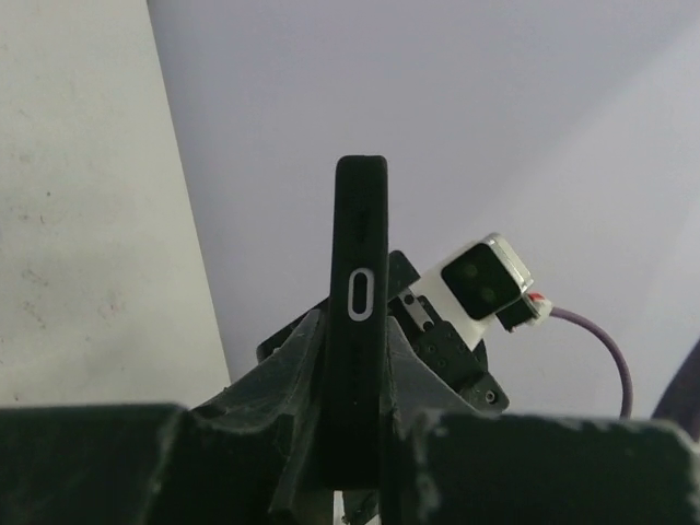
How far away from the viewer does the point at column 3, row 326 sit?
(1) 16cm
(2) 25cm
(3) 11cm
(4) 37cm
-> 4
What's the 3D distance the point at column 551, row 82 to the point at column 83, row 78?
(1) 68cm
(2) 104cm
-> 1
For the point at column 547, row 164 and the point at column 62, row 306, which is farther from the camera?
(1) the point at column 547, row 164
(2) the point at column 62, row 306
-> 1
At what distance from the camera does the point at column 616, row 294 appear?
(1) 176cm
(2) 119cm
(3) 81cm
-> 3
If you measured from the camera, how much farther would the point at column 83, row 78 be than the point at column 283, row 421?
(1) 23cm
(2) 47cm
(3) 11cm
-> 2
Estimate the distance that separates the point at column 547, row 164 and the point at column 62, row 306.
(1) 36cm
(2) 72cm
-> 2
What's the z-distance of the point at column 551, row 82 from the camera?
(1) 201cm
(2) 124cm
(3) 77cm
(4) 325cm
-> 3
